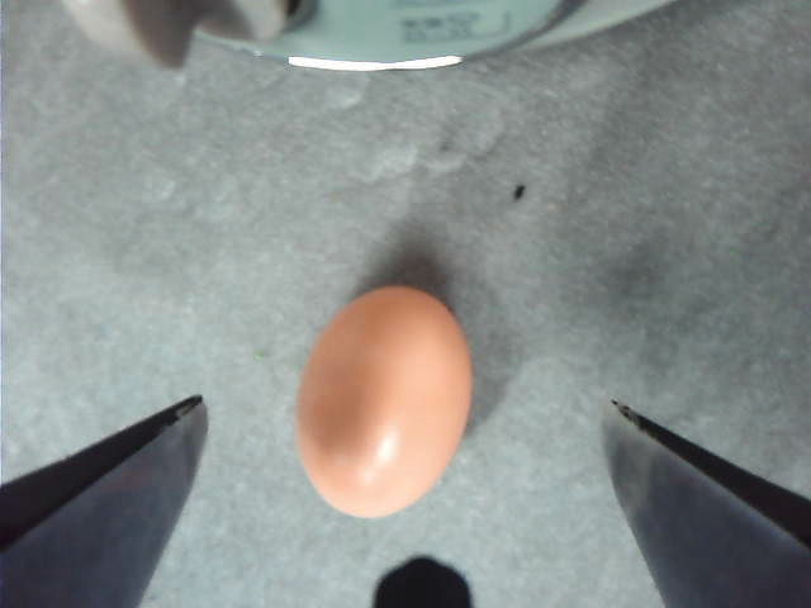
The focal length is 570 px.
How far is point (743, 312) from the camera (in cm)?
14.9
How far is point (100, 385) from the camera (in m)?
0.179
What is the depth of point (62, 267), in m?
0.178
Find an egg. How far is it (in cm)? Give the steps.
Pixel: (387, 379)
Opposite edges: (355, 516), (411, 289)
Apparent size = √((411 - 355)² + (516 - 289)²) = 234 px
Physical size ≈ 5.6 cm
Distance from the camera = focal length × physical size / apparent size = 570 × 5.6 / 234 = 13.6 cm
